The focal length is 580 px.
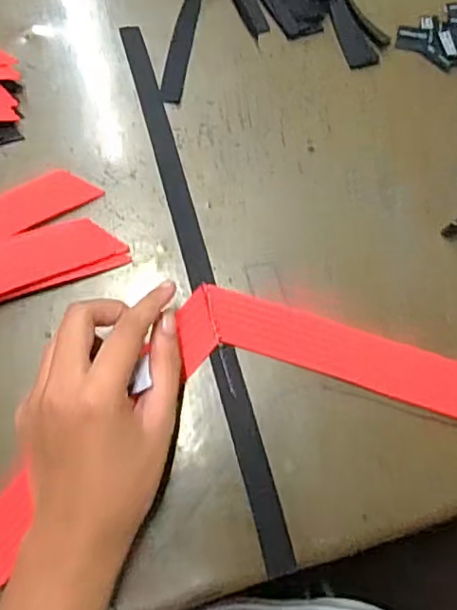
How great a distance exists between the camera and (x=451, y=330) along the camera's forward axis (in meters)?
0.384

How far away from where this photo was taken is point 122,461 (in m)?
0.300

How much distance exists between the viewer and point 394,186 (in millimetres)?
406

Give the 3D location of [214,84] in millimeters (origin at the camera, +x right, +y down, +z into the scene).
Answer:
(-10, -165, 414)

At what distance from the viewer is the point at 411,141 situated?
0.412 m

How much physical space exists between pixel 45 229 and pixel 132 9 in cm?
19.6

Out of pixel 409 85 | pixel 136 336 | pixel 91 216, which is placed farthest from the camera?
pixel 409 85

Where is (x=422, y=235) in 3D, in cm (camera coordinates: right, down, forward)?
(13.3, -4.9, 40.1)

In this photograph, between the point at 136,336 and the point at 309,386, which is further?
the point at 309,386

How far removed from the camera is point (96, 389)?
287 mm

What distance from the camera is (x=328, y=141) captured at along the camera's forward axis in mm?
409

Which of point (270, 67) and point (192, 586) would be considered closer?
point (192, 586)

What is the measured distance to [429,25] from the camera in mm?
430

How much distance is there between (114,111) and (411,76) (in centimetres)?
22.7

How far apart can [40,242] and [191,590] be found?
0.219 meters

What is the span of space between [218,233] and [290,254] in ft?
0.165

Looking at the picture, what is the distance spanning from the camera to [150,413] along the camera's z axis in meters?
0.314

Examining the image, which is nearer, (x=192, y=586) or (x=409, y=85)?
(x=192, y=586)

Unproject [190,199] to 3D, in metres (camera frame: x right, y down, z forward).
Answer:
(-0.027, -0.073, 0.392)

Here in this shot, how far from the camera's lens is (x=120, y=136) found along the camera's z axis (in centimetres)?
40.0

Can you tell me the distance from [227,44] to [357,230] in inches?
6.94

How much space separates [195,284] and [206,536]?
14.2cm

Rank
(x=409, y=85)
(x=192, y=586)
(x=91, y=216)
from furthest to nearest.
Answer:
(x=409, y=85) > (x=91, y=216) > (x=192, y=586)
